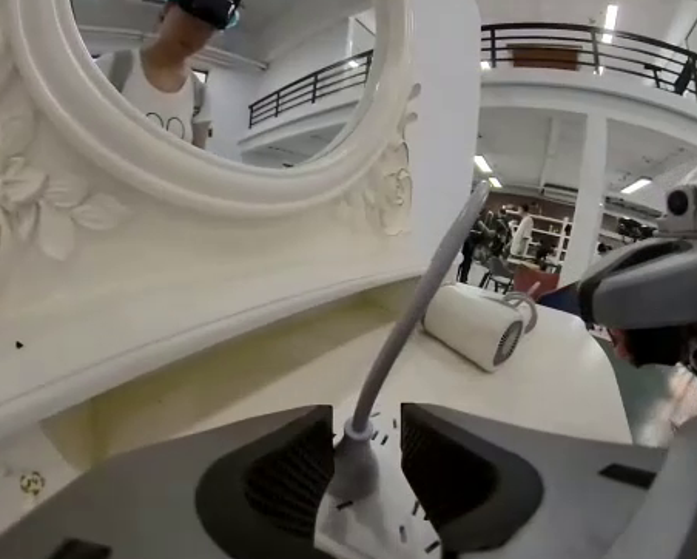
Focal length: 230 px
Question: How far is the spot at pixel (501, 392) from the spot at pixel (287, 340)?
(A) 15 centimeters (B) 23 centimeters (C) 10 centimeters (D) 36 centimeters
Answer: B

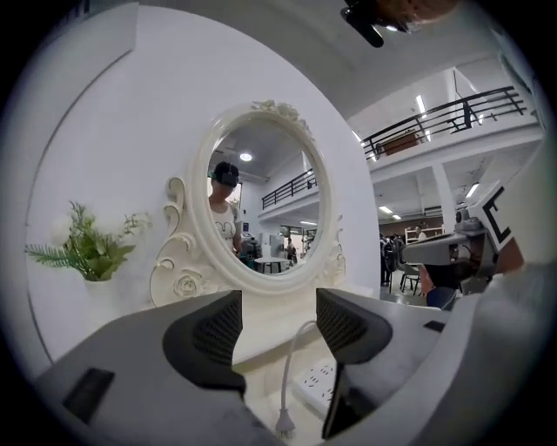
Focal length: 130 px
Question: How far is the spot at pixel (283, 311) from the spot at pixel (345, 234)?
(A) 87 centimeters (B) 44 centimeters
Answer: B

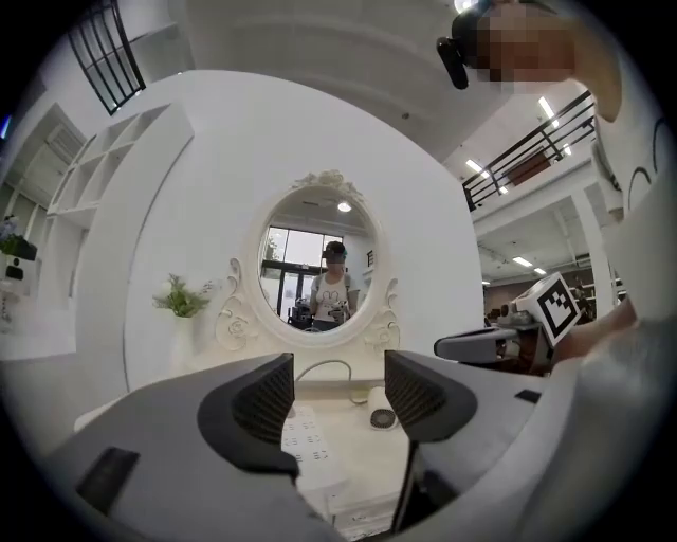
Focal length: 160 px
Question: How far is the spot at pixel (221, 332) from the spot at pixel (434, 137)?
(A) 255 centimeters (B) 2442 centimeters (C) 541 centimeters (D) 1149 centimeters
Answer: C

